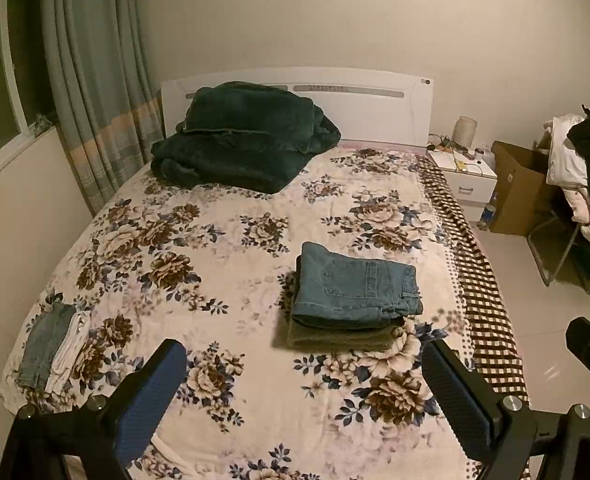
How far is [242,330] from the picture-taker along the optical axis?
29.04 inches

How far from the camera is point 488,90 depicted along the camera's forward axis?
1420 millimetres

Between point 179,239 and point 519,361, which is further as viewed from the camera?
point 179,239

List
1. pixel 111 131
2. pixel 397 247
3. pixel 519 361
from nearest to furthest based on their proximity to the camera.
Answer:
pixel 519 361, pixel 397 247, pixel 111 131

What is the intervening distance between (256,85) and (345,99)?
52.9 centimetres

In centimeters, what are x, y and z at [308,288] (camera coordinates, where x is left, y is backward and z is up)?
(-3.0, -64.5, -10.9)

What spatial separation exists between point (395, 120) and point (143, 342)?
1733 mm

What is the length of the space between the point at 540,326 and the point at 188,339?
5.751 feet

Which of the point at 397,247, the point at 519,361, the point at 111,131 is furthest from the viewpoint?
the point at 111,131

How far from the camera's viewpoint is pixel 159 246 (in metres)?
0.981

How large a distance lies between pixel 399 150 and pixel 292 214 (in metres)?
0.899

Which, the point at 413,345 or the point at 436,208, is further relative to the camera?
the point at 436,208

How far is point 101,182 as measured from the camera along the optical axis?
1292 millimetres

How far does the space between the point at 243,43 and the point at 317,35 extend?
17.54 inches

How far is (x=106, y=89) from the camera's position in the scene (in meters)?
1.186

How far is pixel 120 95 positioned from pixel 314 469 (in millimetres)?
1920

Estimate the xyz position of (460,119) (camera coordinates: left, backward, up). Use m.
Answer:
(-1.100, -1.587, 0.827)

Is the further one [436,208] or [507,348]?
[436,208]

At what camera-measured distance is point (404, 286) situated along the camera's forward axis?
658 mm

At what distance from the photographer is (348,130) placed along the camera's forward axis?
5.501 feet

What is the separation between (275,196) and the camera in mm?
1211

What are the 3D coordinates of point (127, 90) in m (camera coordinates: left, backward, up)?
(1.016, -1.359, 0.915)

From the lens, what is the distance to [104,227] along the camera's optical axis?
1064 mm
